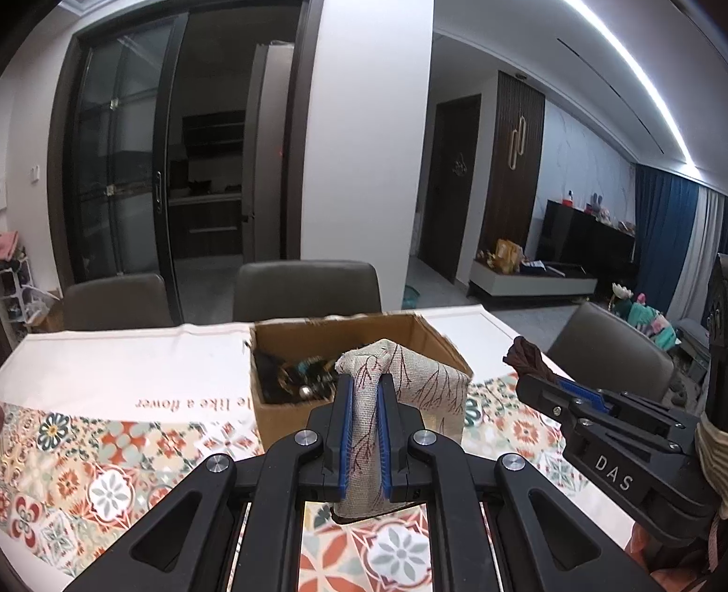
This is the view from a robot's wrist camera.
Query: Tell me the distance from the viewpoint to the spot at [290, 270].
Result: 70.0 cm
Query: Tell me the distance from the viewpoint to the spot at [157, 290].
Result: 57.5 cm
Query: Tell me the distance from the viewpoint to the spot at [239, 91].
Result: 247.5 cm
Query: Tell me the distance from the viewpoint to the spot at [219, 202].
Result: 288.2 cm
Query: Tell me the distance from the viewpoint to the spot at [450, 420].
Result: 14.3 cm
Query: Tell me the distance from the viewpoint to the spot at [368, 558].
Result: 21.3 cm
